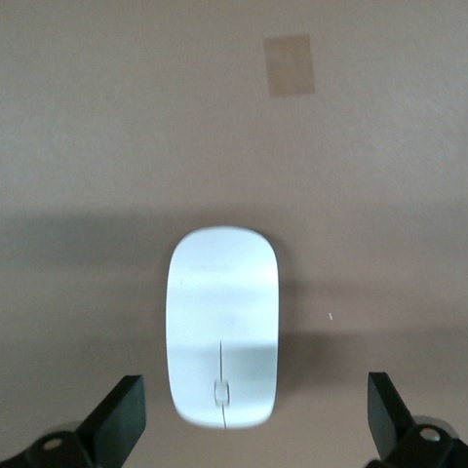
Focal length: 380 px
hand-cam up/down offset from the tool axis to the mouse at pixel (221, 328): up 13 mm
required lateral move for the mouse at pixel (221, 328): left
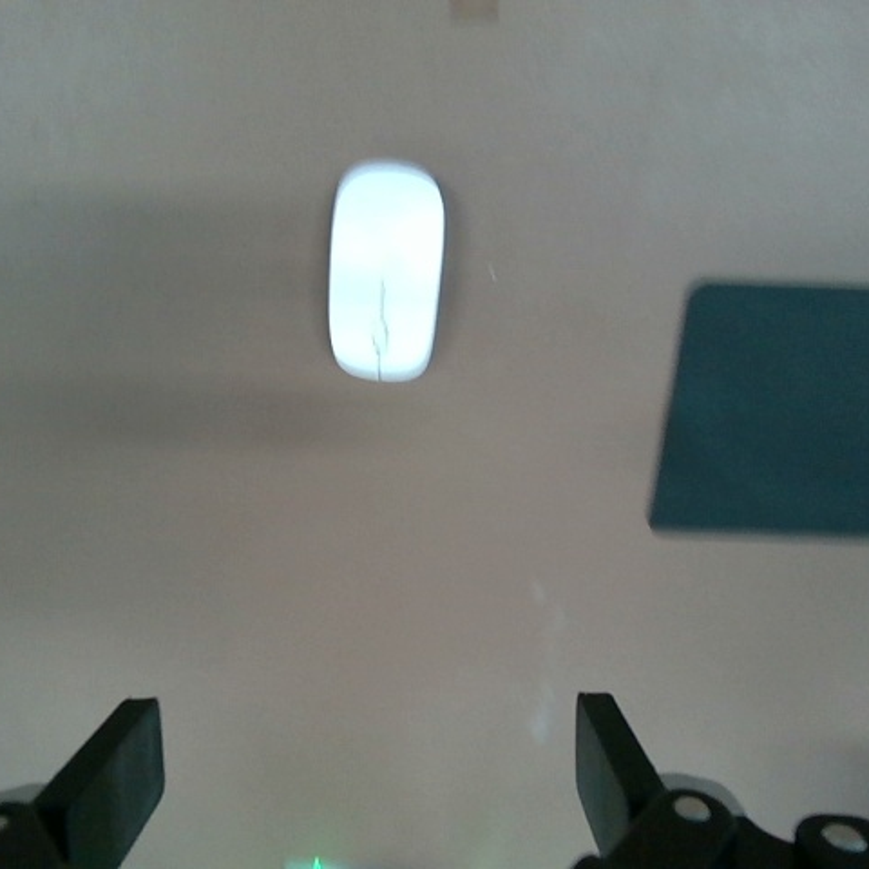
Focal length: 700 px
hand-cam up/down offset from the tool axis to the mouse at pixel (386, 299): up 120 mm
